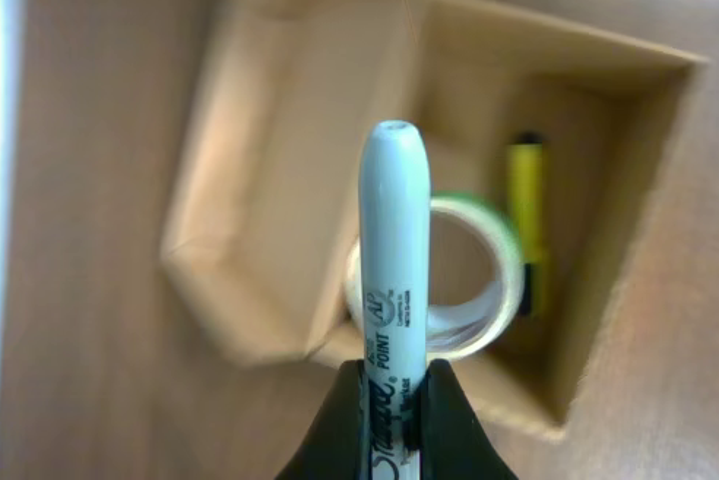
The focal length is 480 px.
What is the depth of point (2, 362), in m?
0.401
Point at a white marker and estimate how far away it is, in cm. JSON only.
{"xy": [393, 164], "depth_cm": 7.2}
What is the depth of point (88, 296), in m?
0.383
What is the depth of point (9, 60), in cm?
37.6
